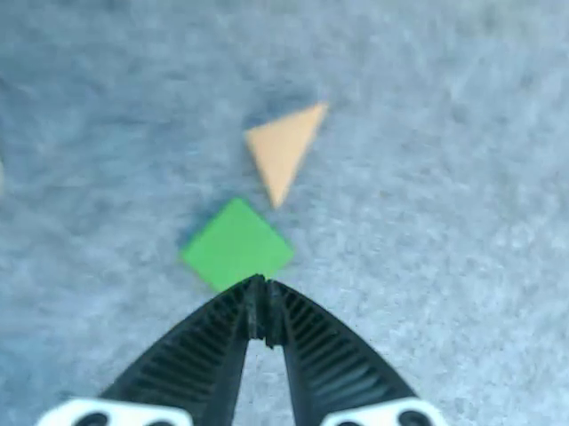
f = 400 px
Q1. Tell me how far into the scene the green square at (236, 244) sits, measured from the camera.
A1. 165 mm, roughly.

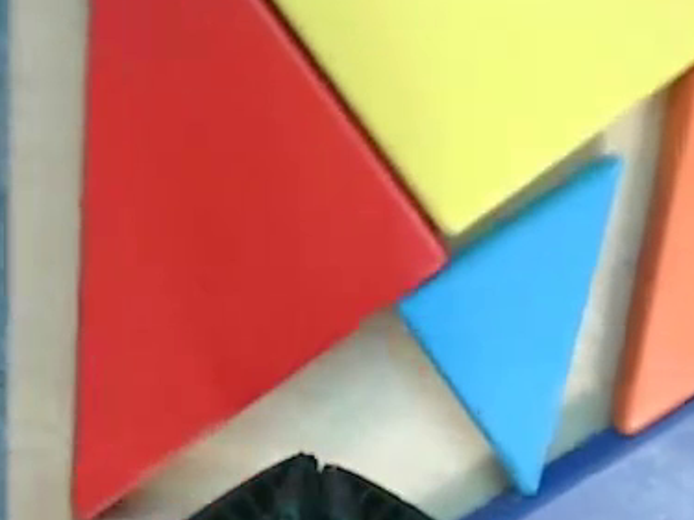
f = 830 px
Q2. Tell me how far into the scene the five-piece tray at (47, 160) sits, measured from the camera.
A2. 112 mm, roughly.

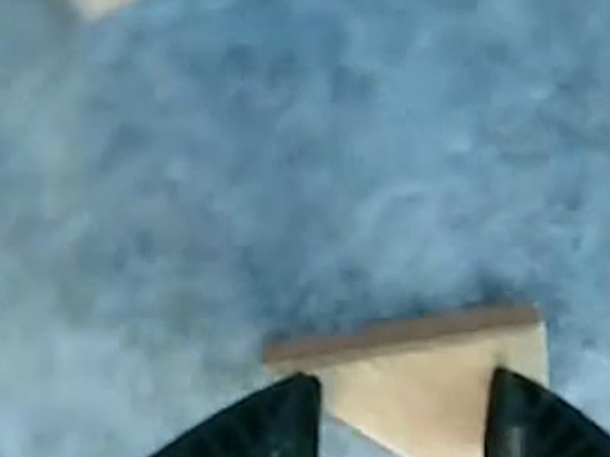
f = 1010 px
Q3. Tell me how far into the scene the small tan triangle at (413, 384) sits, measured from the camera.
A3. 112 mm, roughly.

